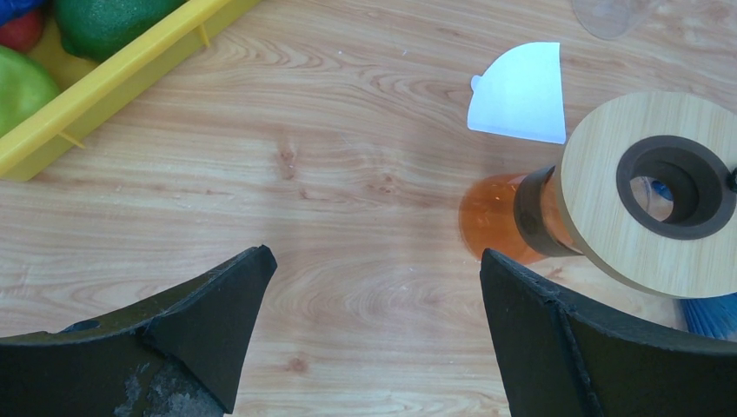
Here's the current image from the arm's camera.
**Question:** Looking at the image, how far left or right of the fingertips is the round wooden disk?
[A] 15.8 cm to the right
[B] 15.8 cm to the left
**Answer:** [A]

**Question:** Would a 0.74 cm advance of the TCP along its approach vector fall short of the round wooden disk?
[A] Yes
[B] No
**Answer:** [A]

